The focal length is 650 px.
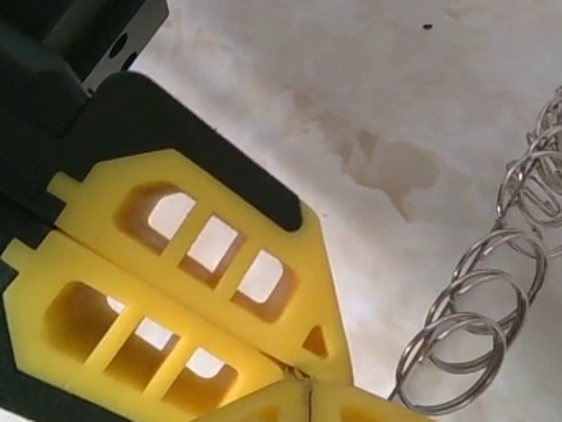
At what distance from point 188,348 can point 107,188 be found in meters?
0.030

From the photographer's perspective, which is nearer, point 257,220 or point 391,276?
point 257,220

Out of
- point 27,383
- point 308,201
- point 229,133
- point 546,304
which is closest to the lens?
point 27,383

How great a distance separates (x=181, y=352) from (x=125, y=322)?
11 millimetres

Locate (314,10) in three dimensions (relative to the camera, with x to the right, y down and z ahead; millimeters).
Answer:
(16, -95, 301)

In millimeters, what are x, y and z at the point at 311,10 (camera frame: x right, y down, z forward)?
(14, -95, 301)

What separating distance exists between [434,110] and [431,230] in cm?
5.2

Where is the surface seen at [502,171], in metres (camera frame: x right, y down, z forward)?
(0.085, -0.015, 0.245)

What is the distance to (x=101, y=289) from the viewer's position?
100 mm

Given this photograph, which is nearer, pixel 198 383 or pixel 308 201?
pixel 198 383

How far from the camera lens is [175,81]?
31.4 cm

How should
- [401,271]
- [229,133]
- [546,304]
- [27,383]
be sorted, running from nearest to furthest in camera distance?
[27,383]
[546,304]
[401,271]
[229,133]

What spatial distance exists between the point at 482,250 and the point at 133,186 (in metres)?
0.170

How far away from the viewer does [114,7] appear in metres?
0.134

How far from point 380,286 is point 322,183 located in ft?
0.165

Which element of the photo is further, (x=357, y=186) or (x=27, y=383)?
(x=357, y=186)

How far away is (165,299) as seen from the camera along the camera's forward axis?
0.341ft

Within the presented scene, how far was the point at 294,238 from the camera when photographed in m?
0.111

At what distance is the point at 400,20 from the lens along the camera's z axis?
0.930 feet

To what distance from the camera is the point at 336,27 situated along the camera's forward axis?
0.962ft

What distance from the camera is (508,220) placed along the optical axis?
0.781ft

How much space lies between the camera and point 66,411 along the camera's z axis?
0.334 feet

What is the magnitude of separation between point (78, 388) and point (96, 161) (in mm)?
35
